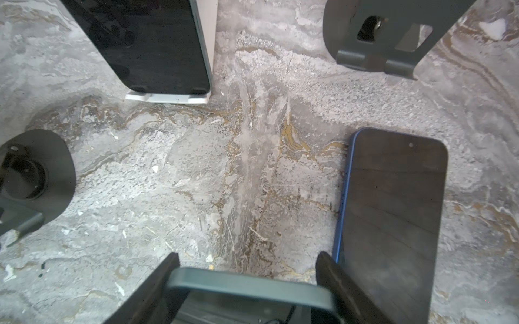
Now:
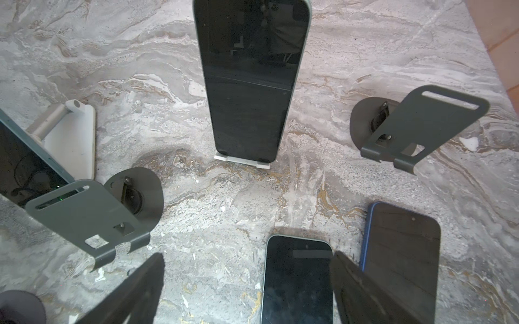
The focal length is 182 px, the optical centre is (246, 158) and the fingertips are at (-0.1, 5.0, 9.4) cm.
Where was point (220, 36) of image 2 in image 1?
out of view
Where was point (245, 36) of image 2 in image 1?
out of view
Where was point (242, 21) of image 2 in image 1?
out of view
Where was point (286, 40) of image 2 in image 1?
out of view
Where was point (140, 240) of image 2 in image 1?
[32, 224]
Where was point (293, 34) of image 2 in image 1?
out of view
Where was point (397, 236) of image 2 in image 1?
[388, 172]
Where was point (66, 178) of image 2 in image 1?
out of view
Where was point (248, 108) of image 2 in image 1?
out of view
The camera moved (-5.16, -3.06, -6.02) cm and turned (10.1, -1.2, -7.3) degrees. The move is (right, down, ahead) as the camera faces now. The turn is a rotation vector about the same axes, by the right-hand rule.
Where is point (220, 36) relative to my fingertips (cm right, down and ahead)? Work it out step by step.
Match in image 1: out of view, so can't triangulate
Depth ≈ 11.7 cm
Right of the camera ≈ -1.7 cm
Down from the camera ≈ -7.4 cm
Offset = (right, down, depth) − fingertips = (-1.7, -7.4, 11.7) − (-0.1, 5.0, 9.4) = (-1.6, -12.4, 2.3) cm
Between the fingers? no
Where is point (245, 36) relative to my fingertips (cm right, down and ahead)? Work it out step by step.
Match in image 1: out of view, so can't triangulate
Depth ≈ 11.4 cm
Right of the camera ≈ -0.1 cm
Down from the camera ≈ -7.2 cm
Offset = (right, down, depth) − fingertips = (-0.1, -7.2, 11.4) − (-0.1, 5.0, 9.4) = (0.0, -12.2, 2.0) cm
Between the fingers? no
